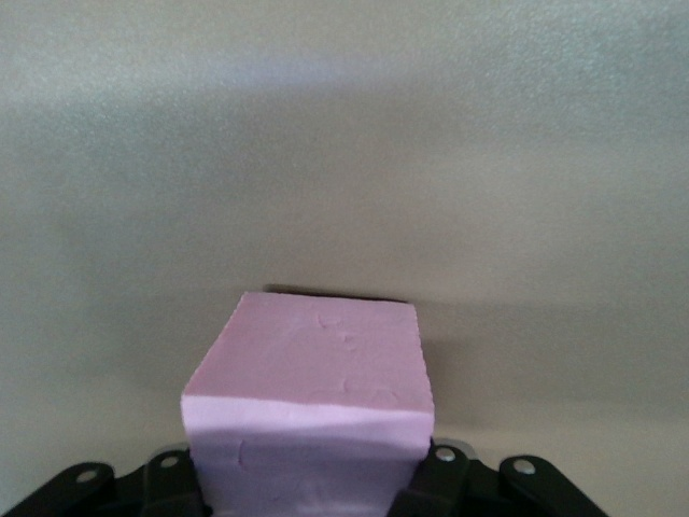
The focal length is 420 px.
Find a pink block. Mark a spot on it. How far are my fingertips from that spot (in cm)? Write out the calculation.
Where the fingertips would meet: at (319, 412), depth: about 16.4 cm
Pink block: at (307, 403), depth: about 9.6 cm
Forward = object depth - fingertip depth = 9.6 - 16.4 = -6.8 cm
Right of the fingertips: about 0.2 cm
Down from the fingertips: about -2.7 cm
Total distance = sqrt(forward^2 + right^2 + down^2) = sqrt((-6.8)^2 + 0.2^2 + (-2.7)^2) = 7.3 cm
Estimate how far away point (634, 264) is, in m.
0.142
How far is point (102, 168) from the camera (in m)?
0.151
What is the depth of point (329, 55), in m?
0.128
